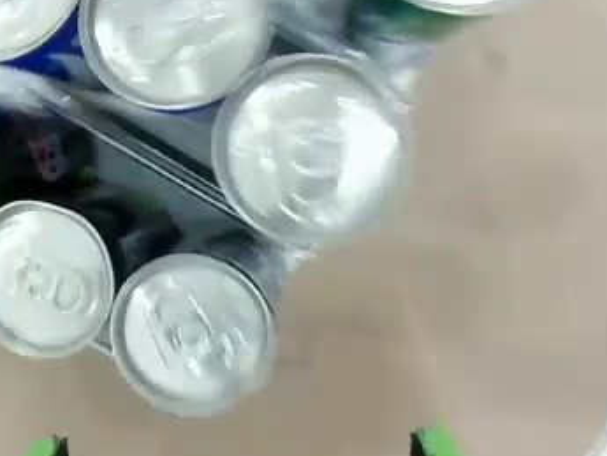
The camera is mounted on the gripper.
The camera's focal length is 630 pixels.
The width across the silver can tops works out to 2 inches.
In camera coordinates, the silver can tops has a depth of 8 inches.
